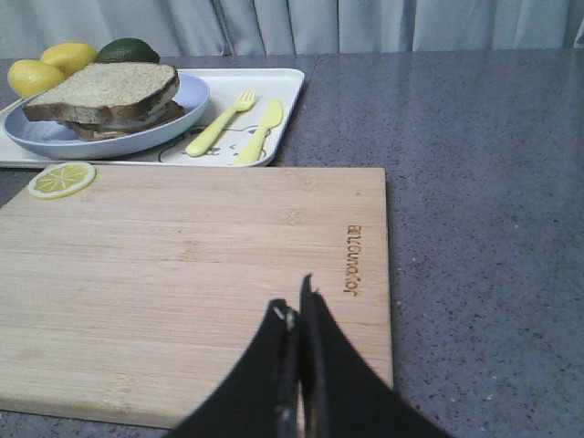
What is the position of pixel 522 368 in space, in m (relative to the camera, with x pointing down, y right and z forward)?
(0.089, 0.130, 0.252)

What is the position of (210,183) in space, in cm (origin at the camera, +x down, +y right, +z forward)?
(-2.2, -7.0, 40.0)

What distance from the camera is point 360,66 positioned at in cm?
66.4

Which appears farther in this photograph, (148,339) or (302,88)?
(302,88)

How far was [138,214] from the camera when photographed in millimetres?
370

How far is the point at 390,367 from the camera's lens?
0.240m

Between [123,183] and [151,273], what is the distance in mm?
131

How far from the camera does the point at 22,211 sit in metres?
0.388

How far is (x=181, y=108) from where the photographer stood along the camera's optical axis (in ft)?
1.690

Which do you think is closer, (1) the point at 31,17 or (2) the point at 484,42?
(2) the point at 484,42

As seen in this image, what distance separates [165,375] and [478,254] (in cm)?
22.7

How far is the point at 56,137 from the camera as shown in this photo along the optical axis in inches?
20.56

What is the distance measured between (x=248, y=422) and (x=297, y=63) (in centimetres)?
68.0

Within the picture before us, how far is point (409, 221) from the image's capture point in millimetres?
363

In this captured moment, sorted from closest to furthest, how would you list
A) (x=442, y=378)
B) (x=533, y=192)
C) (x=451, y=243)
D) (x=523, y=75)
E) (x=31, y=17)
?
(x=442, y=378) < (x=451, y=243) < (x=533, y=192) < (x=523, y=75) < (x=31, y=17)

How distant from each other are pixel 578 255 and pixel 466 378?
0.459 ft

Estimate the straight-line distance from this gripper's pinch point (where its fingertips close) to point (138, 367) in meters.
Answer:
0.171

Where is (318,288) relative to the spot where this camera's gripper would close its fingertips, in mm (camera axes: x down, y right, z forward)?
(20, 16, 172)

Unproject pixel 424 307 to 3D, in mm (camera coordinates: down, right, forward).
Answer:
(64, 88, 291)

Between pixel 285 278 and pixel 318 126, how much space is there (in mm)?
260

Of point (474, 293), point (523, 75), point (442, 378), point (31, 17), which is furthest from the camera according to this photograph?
point (31, 17)

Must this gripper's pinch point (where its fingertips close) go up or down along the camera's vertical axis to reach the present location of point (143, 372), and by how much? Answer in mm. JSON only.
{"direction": "down", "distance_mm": 59}

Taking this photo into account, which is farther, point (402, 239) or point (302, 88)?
point (302, 88)

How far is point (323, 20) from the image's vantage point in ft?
2.284

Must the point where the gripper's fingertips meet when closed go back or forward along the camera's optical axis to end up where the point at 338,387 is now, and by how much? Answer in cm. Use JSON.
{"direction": "back", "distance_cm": 4.3}

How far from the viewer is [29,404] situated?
0.246m

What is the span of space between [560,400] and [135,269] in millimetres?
268
